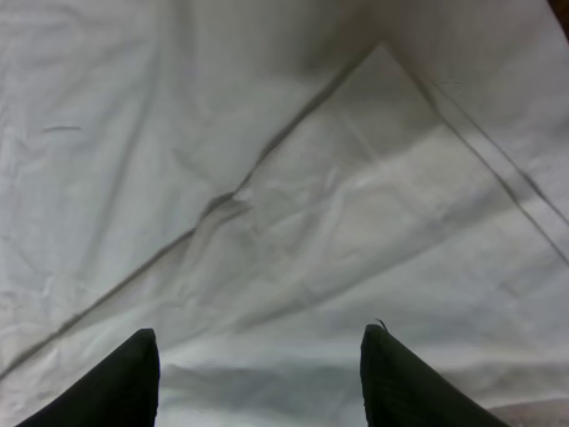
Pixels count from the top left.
Need the farther of the point at 339,147 and the point at 39,296 from the camera. Answer: the point at 39,296
Need the farther of the point at 308,42 and the point at 39,187 from the camera. Answer: the point at 39,187
So how far away from us is the point at 473,187 in this picture? No need to be exact. Write numbers in words. Answer: fifteen centimetres
how far is it the point at 39,296 to the point at 539,122
No need to be exact. Write numbers in words. Answer: thirty-two centimetres
Tell me how far into the scene the point at 335,46 sits, measured from the camera. No need to be exact. Write numbers in words. Answer: sixteen centimetres
Distance of the point at 539,122 from the lens? No need to be exact. Write numbers in words. Answer: fourteen centimetres
Estimate the real-world distance between the point at 473,187 and the point at 308,42. No need to be exact. Write numbers in words. Answer: eight centimetres
